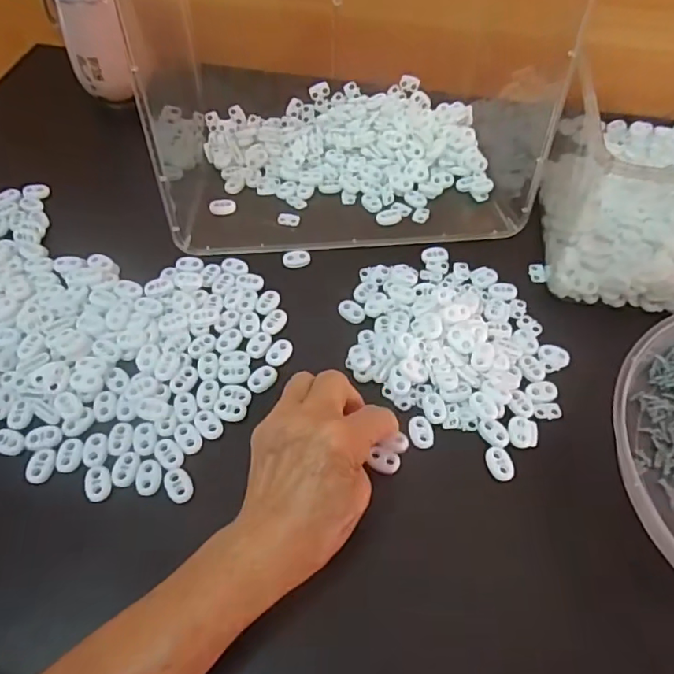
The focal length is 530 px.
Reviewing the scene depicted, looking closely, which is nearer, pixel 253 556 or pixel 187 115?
pixel 253 556

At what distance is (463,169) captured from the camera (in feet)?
1.63

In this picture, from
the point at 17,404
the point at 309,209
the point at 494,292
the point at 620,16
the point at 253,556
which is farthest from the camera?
the point at 620,16

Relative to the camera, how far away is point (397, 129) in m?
0.49

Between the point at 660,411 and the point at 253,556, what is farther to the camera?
the point at 660,411

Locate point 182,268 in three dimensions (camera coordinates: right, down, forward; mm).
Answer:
(-126, -56, 433)

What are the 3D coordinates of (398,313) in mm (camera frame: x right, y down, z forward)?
(47, -18, 407)

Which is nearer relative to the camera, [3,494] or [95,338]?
[3,494]

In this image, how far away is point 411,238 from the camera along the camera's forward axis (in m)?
0.46

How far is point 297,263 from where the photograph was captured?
17.44 inches

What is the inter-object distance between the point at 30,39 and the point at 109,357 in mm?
520

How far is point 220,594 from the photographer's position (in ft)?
0.81

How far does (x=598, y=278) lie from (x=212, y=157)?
355 millimetres

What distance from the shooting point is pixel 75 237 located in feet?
1.54

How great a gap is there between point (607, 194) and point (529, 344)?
156 millimetres

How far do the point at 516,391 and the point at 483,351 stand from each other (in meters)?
0.04

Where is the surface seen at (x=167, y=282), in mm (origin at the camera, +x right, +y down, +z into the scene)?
(-135, -43, 422)

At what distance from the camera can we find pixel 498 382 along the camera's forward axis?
37.1 cm

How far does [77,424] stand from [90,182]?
0.28m

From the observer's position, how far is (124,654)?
0.785 feet

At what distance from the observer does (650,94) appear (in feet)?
1.93

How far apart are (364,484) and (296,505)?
1.62 inches

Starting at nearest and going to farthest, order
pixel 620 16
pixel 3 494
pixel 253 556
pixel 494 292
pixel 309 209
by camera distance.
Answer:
pixel 253 556
pixel 3 494
pixel 494 292
pixel 309 209
pixel 620 16
